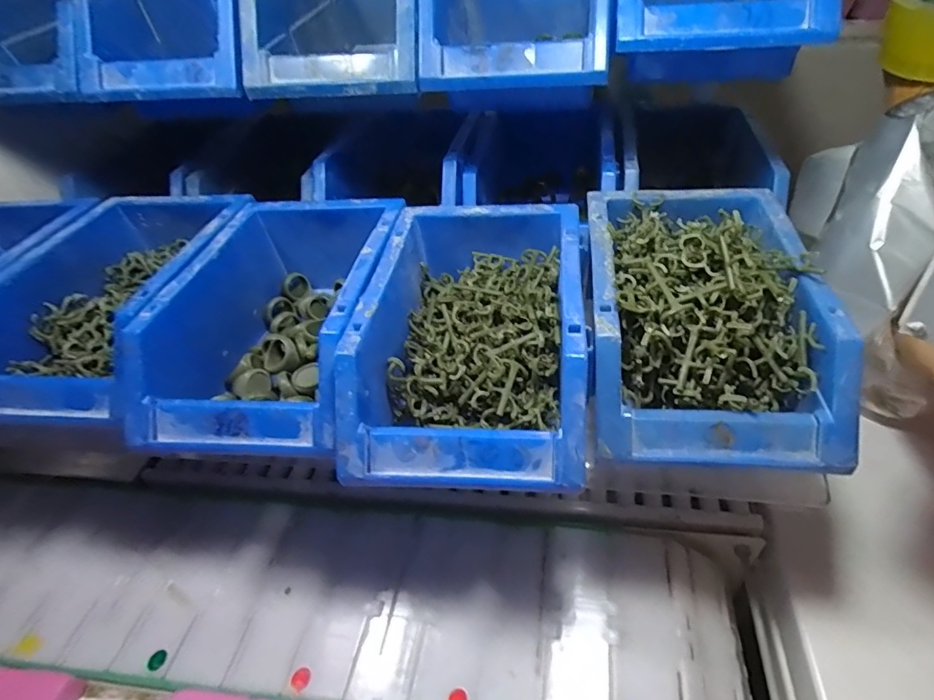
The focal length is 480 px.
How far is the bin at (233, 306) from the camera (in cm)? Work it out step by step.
Edges: (126, 443), (403, 203)
Actual size ≈ 23.6 cm
Size in pixels = √((403 − 126)² + (443 − 203)²) = 367 px
Distance = focal length × actual size ÷ size in pixels = 480 × 23.6 ÷ 367 = 30.9 cm
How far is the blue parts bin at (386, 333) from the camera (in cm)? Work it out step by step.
Edges: (461, 206), (461, 488)
Actual size ≈ 16.6 cm
Size in pixels = 488 − 206 = 282 px
Distance = focal length × actual size ÷ size in pixels = 480 × 16.6 ÷ 282 = 28.3 cm
